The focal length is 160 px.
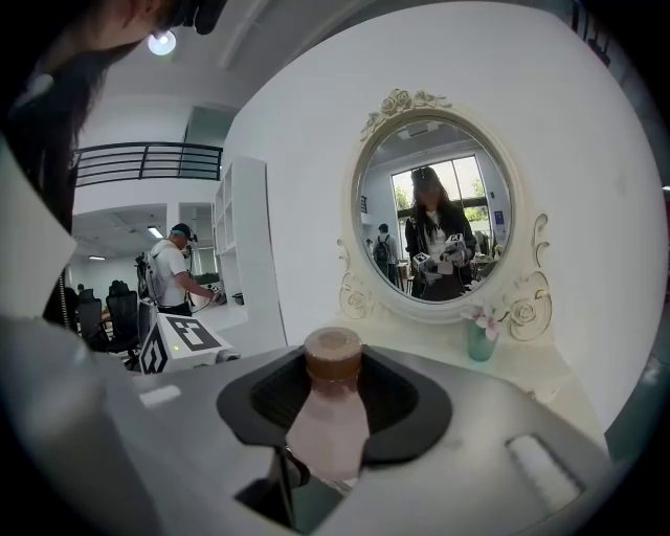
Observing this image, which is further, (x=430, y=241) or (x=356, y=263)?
(x=356, y=263)

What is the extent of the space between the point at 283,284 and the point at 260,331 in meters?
0.38

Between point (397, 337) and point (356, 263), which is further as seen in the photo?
point (356, 263)

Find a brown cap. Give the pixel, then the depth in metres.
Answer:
(333,354), 0.087 metres

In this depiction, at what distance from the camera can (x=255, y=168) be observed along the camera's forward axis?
3.194 feet

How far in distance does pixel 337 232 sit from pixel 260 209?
0.72 metres

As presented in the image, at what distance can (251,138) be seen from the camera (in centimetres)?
122.8

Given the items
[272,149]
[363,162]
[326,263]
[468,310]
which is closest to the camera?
[468,310]

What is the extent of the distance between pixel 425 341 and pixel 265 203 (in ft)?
3.92

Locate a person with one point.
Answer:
(173, 277)

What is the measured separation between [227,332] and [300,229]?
777mm

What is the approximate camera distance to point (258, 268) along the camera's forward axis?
98.9cm

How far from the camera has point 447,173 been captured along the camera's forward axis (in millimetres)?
340

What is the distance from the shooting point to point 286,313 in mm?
1021

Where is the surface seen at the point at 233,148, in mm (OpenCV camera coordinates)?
(-1472, -1698, 1733)

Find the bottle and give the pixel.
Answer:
[327, 419]

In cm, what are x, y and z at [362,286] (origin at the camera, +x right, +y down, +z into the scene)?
(9.1, 7.0, 53.4)

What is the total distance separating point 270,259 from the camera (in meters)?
1.06

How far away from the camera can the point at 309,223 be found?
0.72m

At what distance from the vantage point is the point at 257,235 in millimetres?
989
